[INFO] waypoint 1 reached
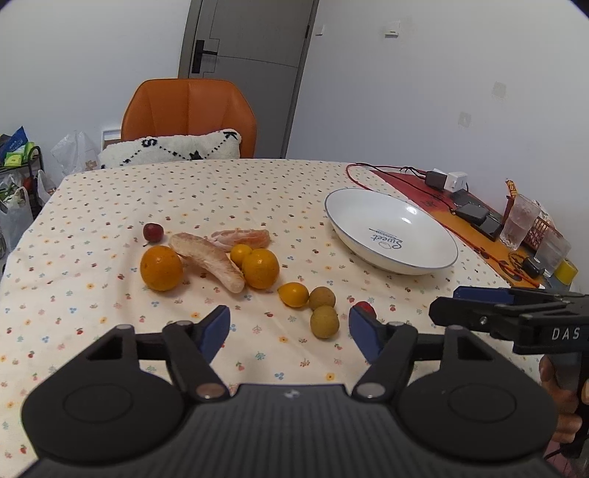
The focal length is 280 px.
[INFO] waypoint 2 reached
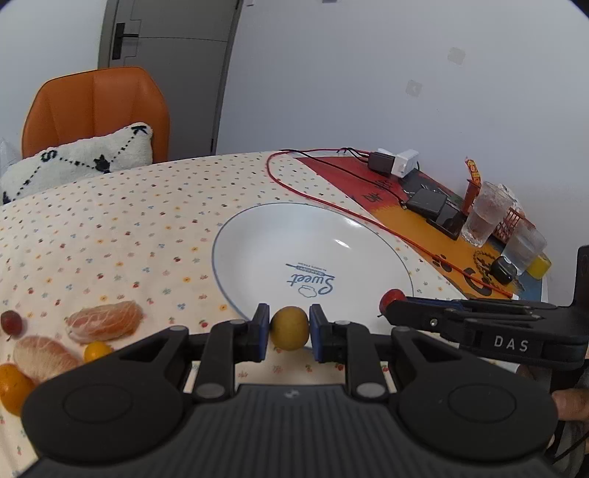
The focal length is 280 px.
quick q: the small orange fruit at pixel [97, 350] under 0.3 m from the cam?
yes
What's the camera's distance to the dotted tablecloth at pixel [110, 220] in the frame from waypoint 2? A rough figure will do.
The estimated depth of the dotted tablecloth at pixel [110, 220] in the frame from waypoint 2 from the camera is 0.30 m.
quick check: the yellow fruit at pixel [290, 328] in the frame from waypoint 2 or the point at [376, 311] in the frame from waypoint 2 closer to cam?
Of the yellow fruit at pixel [290, 328] in the frame from waypoint 2 and the point at [376, 311] in the frame from waypoint 2, nearest the camera position is the yellow fruit at pixel [290, 328] in the frame from waypoint 2.
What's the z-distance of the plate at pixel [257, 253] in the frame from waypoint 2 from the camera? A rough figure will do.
From where the picture was taken, the plate at pixel [257, 253] in the frame from waypoint 2 is about 0.30 m away.
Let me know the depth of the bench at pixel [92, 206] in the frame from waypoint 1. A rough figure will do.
From the lens, the bench at pixel [92, 206] in the frame from waypoint 1 is about 0.33 m away.
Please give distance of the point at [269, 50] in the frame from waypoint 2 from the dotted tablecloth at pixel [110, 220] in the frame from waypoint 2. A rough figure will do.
As the crow flies, the point at [269, 50] in the frame from waypoint 2 to the dotted tablecloth at pixel [110, 220] in the frame from waypoint 2 is 1.42 m.
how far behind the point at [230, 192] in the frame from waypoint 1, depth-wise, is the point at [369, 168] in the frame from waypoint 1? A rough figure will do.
The camera's distance to the point at [369, 168] in the frame from waypoint 1 is greater than its distance to the point at [230, 192] in the frame from waypoint 1 by 0.30 m.
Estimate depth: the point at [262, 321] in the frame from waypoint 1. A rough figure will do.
Judging by eye, the point at [262, 321] in the frame from waypoint 1 is 0.24 m from the camera.
